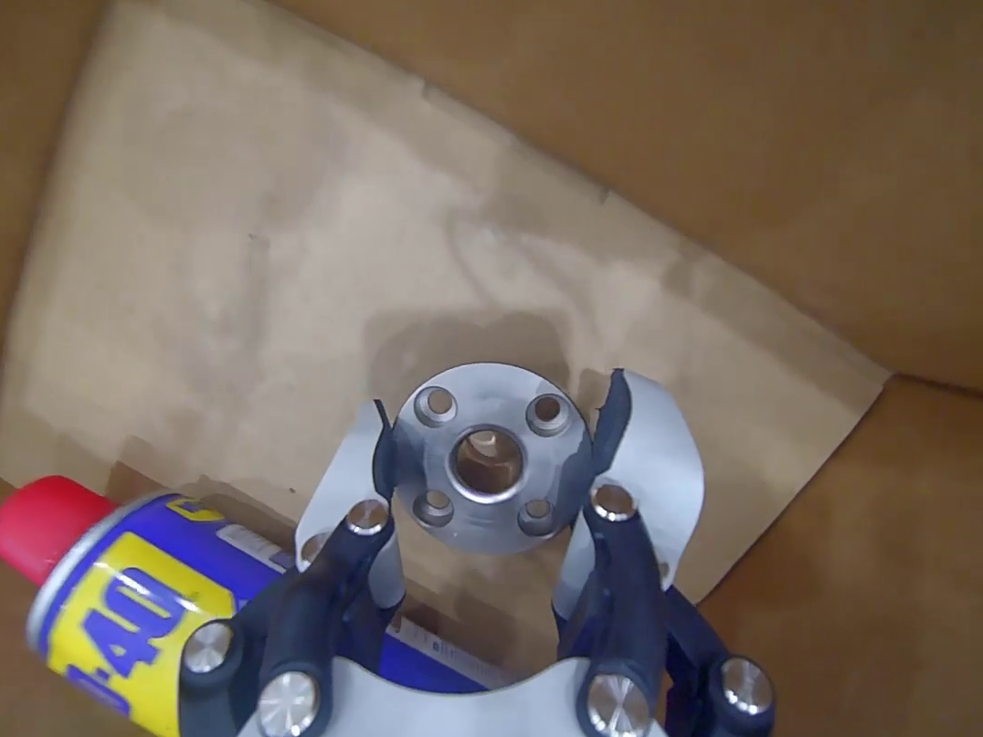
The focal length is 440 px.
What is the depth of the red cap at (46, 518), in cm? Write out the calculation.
True size ≈ 3.2 cm
Edge pixels: (5, 562), (79, 484)
Size in pixels = sqrt((79 - 5)^2 + (562 - 484)^2) = 108 px
Depth = focal length * true size / size in pixels = 440 * 3.2 / 108 = 13.0 cm
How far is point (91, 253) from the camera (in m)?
0.15
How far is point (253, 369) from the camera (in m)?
0.16
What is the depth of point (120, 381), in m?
0.17
